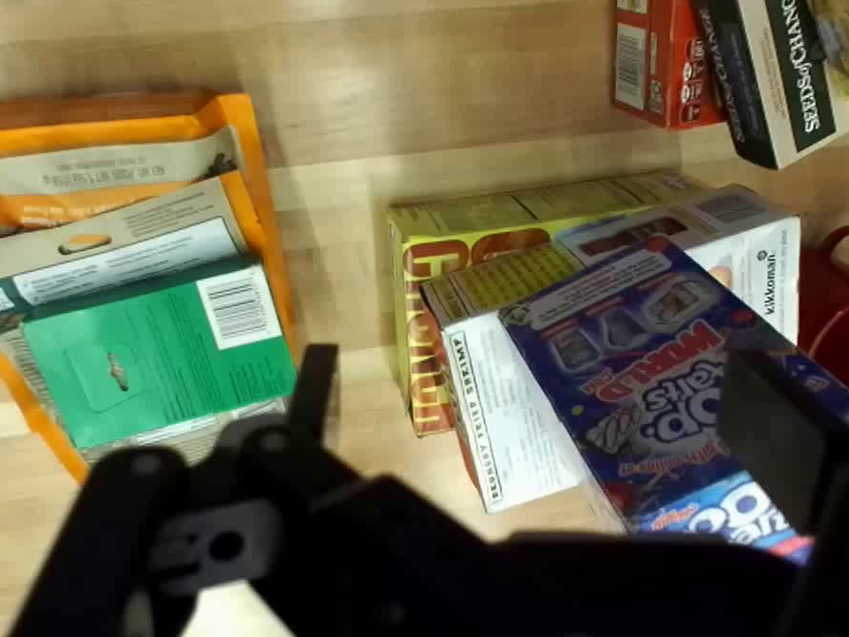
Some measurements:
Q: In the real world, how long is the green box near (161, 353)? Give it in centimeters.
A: About 13 centimeters, I think.
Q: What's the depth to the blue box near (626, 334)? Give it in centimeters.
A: I'd say 32 centimeters.
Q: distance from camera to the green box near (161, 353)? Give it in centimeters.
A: Roughly 38 centimeters from the viewpoint.
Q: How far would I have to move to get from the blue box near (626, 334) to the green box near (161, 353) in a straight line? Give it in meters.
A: I get 0.24 meters.
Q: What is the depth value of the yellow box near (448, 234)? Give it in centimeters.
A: Maybe 40 centimeters.
